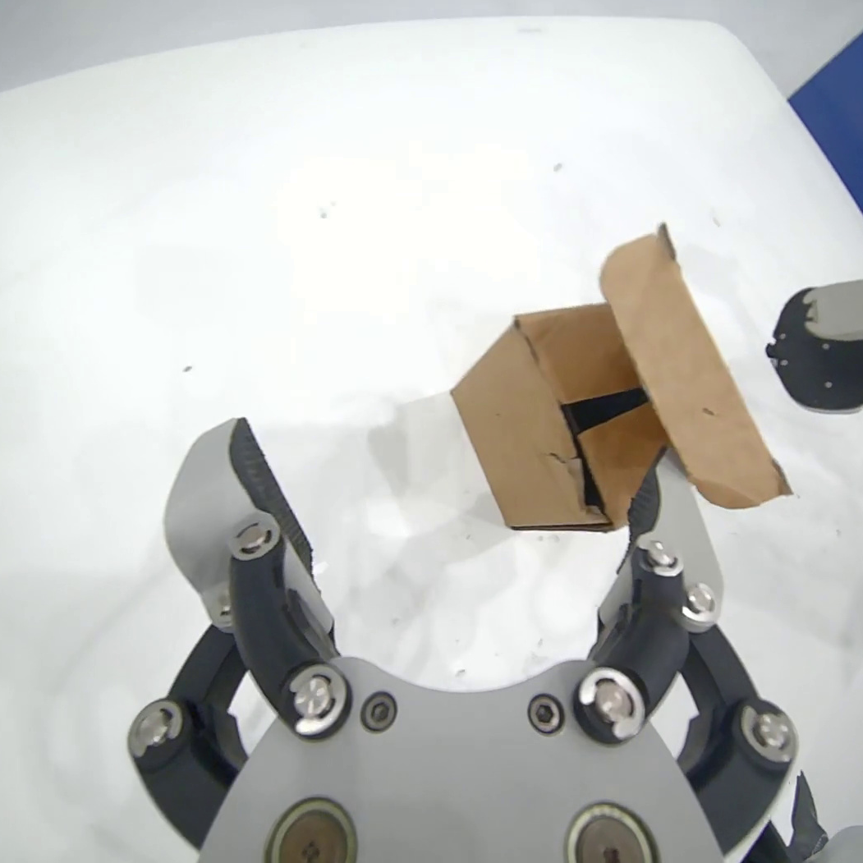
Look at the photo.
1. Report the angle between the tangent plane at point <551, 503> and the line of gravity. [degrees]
4°.
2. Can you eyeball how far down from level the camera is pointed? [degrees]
70°.
